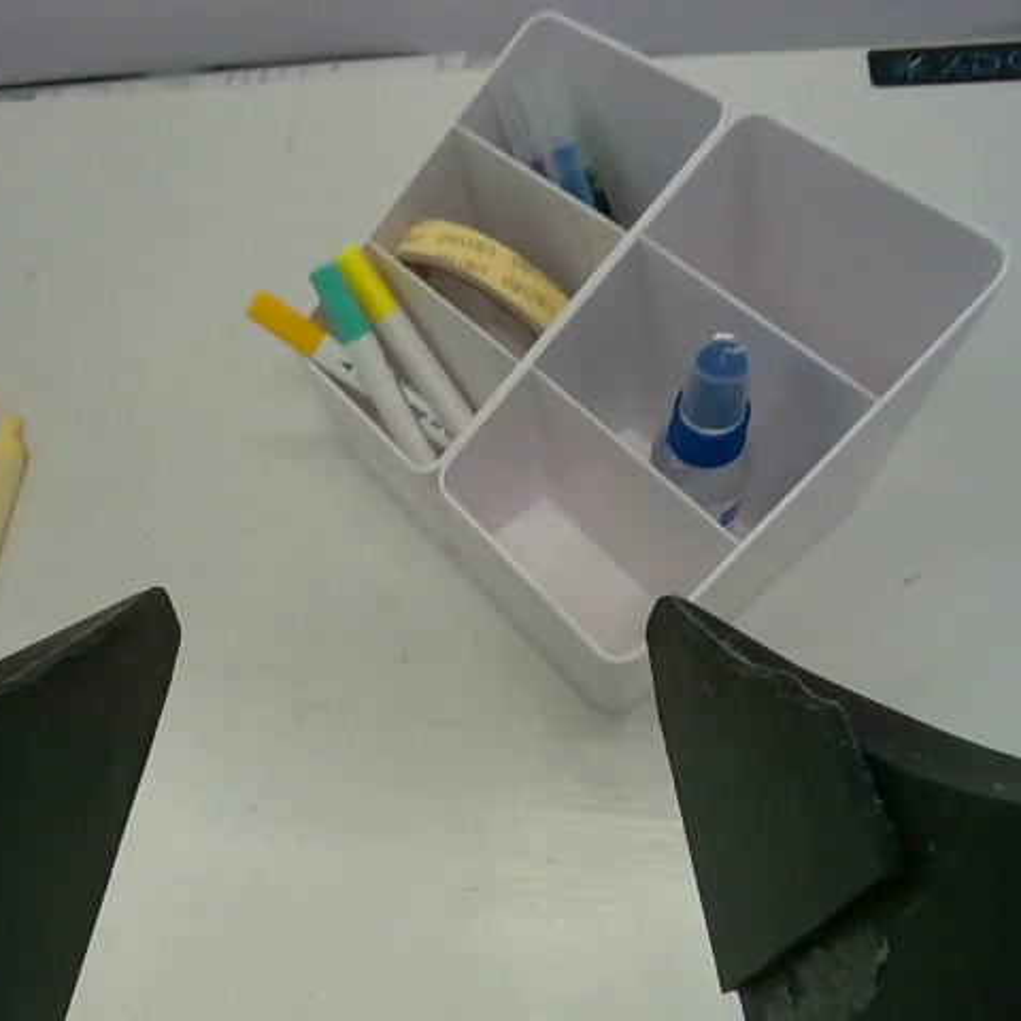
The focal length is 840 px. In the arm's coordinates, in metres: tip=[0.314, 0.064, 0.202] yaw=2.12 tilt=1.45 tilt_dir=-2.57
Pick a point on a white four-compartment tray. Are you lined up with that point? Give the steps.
White four-compartment tray: at (849, 286)
Spot straight below the gripper: (517, 829)
Error right in the image: about 0.126 m
Error up in the image: about 0.146 m
Image right, in the arm's axes = (cos(yaw), sin(yaw)) = (cos(2.12), sin(2.12)) = (-0.522, 0.853)
Image up, in the arm's axes = (-sin(yaw), cos(yaw)) = (-0.853, -0.522)
Move = error right * image right + error up * image up = 0.126 * (-0.522, 0.853) + 0.146 * (-0.853, -0.522) = (-0.190, 0.031) m
Target = tip + move = (0.314, 0.064) + (-0.190, 0.031) = (0.124, 0.095) m
Distance to move = sqrt((-0.190)^2 + 0.031^2) = 0.193 m
Lined up (within 0.02 m)? 0.193 >= 0.02, so no
